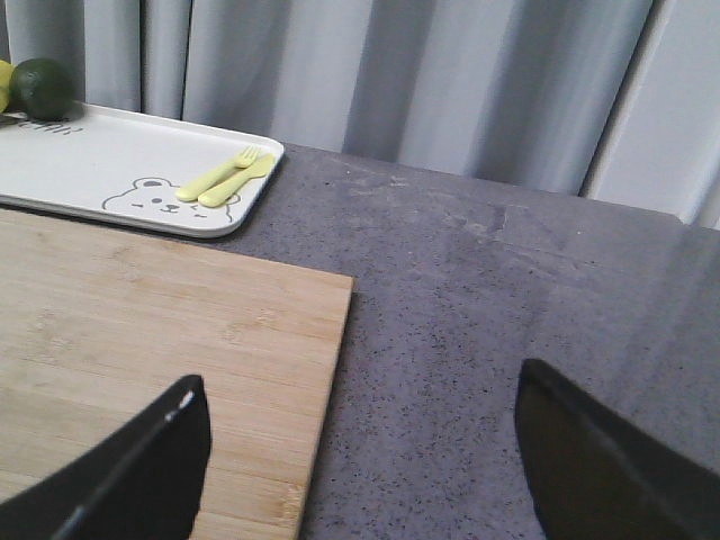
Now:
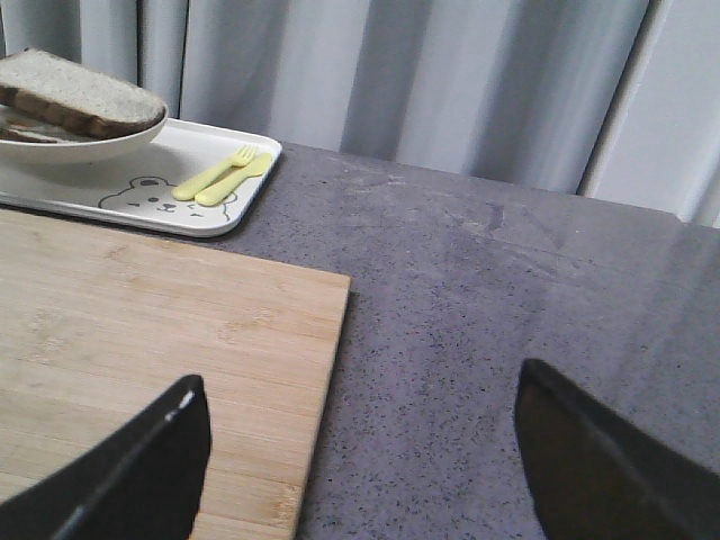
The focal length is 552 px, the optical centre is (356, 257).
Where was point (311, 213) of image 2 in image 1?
[313, 214]
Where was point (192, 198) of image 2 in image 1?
[196, 199]
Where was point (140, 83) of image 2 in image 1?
[143, 86]
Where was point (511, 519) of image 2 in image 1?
[513, 519]
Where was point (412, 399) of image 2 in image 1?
[414, 400]
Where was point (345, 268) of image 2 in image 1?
[348, 269]
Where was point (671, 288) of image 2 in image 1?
[672, 290]
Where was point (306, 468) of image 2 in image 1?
[309, 468]
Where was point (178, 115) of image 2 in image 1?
[181, 116]
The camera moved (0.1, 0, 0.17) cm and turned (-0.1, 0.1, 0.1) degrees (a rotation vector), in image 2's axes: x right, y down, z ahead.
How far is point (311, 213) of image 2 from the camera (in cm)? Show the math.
Same point in image 1: (313, 214)
Lens distortion: small
Without the rotation = (313, 214) rotated by (0.1, -0.1, -0.1) degrees = (312, 213)
Disparity in x = 312 - 311 = 1 px, too small to triangulate
Depth: about 57.3 cm
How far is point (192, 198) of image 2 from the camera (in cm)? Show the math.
Same point in image 1: (196, 199)
Lens distortion: small
Without the rotation = (196, 199) rotated by (0.1, -0.1, -0.1) degrees = (195, 198)
Disparity in x = 195 - 192 = 3 px, too small to triangulate
Depth: about 54.6 cm
